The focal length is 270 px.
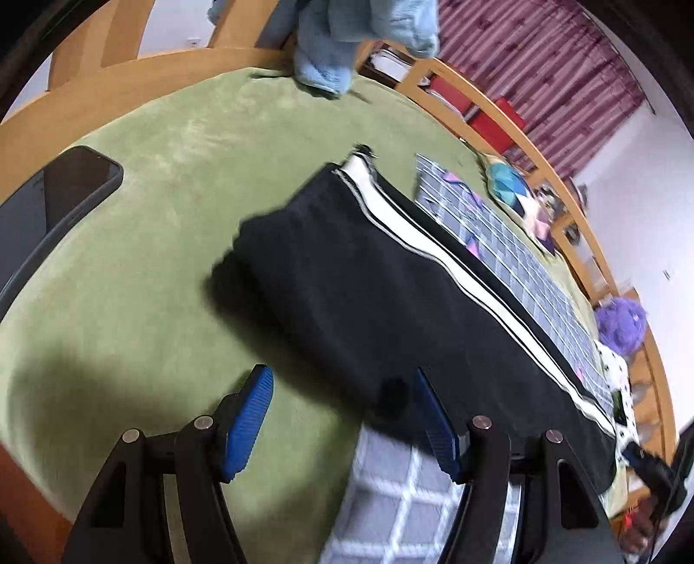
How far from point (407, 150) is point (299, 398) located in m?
0.499

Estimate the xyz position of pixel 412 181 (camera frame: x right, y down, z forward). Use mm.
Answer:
(104, -180, 363)

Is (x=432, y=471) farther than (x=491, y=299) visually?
No

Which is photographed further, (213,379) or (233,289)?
(233,289)

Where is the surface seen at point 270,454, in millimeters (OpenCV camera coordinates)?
(-33, 70, 105)

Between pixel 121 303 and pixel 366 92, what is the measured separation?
846 mm

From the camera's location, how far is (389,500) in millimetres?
117

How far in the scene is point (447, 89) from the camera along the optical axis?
141.6cm

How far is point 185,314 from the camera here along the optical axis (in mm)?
115

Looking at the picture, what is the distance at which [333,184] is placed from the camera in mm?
202

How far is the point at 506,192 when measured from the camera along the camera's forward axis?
63.8 centimetres

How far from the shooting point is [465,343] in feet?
0.676

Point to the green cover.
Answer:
(143,260)

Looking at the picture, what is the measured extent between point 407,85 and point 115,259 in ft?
3.555

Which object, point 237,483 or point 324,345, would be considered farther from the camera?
point 324,345

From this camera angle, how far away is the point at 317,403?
13.1 cm

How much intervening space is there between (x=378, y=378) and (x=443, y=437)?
7.3 cm

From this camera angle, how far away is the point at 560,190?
0.799m
